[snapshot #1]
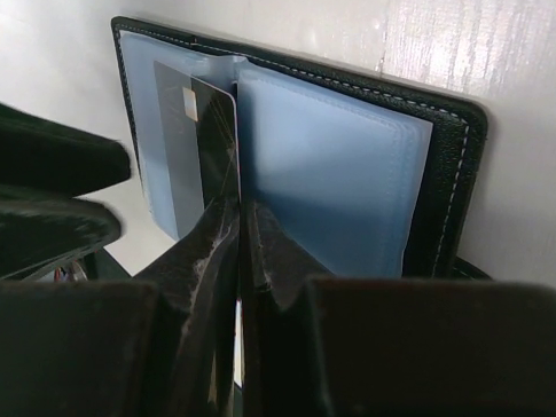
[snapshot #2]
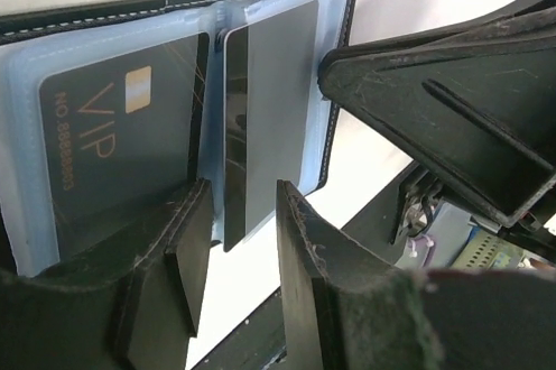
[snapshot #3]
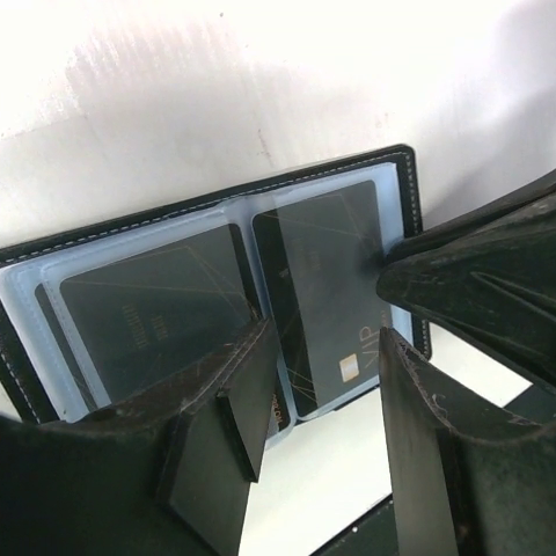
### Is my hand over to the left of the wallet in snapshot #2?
no

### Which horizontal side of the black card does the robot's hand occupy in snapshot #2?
right

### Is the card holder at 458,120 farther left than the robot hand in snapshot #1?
no

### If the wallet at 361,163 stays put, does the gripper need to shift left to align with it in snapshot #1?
no

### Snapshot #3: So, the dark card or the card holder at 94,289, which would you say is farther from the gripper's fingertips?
the card holder

